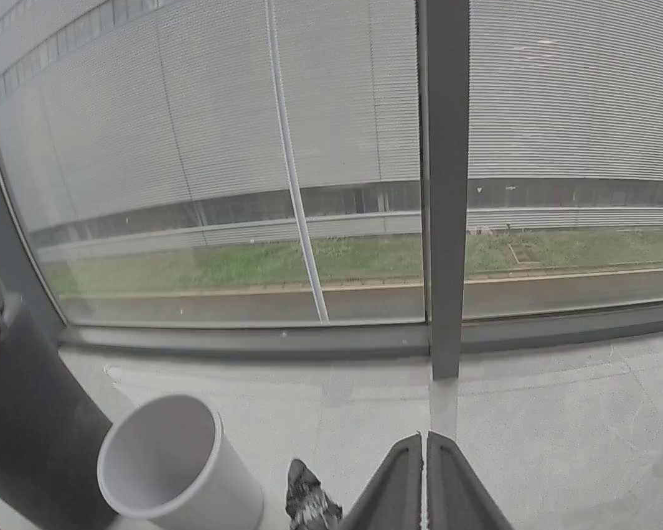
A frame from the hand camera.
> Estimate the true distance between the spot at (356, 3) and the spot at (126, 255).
roughly 88.7 centimeters
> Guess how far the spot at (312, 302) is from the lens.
roughly 88.6 centimeters
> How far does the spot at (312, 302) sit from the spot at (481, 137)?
roughly 59.0 centimeters
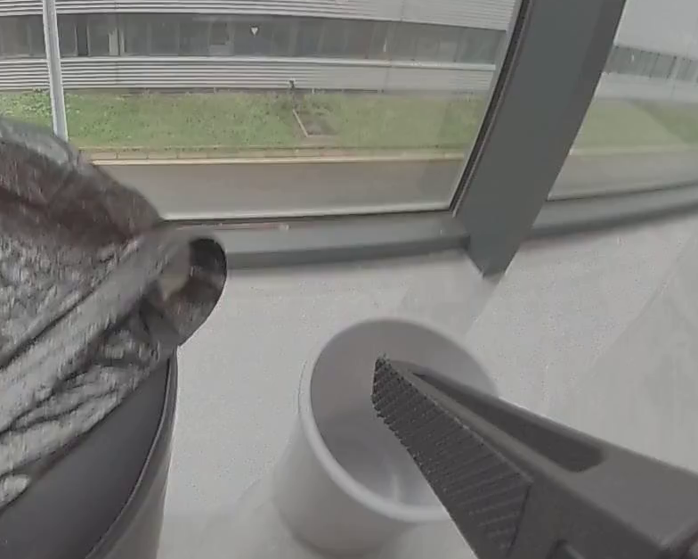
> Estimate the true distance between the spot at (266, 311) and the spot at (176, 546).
roughly 39.5 centimeters
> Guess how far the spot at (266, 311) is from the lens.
roughly 80.8 centimeters
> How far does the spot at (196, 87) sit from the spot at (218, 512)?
roughly 60.8 centimeters
